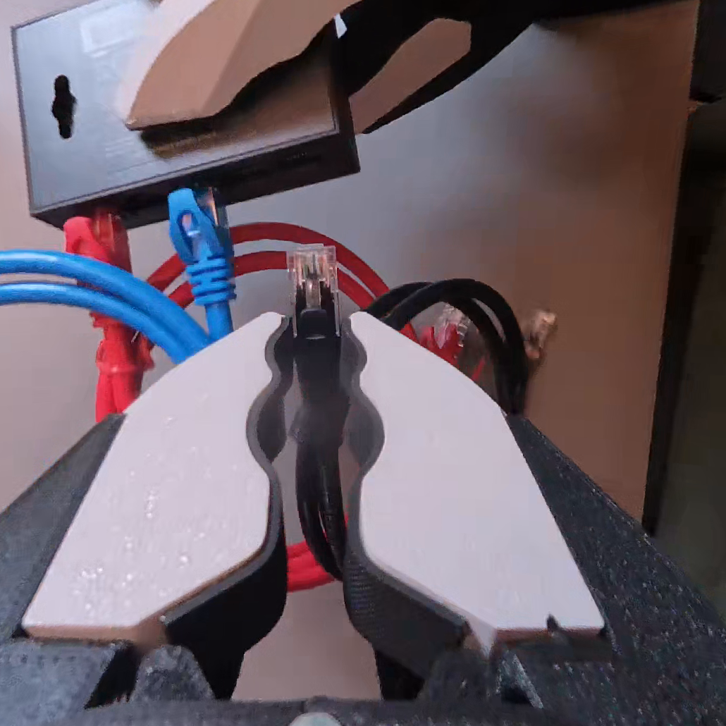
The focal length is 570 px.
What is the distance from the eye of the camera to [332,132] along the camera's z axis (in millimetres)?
127

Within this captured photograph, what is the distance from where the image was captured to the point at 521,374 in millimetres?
228

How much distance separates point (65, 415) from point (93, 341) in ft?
0.103

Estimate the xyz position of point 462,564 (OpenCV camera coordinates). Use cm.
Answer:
(1.2, 2.5, 7.2)

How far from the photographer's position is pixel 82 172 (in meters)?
0.135

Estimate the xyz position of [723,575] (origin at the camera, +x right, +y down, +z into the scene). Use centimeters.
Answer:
(14.4, 8.6, 24.4)

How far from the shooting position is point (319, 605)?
0.236 metres

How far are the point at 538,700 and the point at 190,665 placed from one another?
0.117 feet

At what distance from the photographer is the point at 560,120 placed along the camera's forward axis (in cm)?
26.1

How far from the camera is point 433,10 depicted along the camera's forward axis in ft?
0.485

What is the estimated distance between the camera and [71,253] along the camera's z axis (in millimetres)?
140

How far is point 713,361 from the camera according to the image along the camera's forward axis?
257 millimetres

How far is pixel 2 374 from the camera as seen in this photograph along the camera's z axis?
211mm

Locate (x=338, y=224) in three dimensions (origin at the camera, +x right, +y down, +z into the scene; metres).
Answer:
(-0.012, -0.059, 0.240)
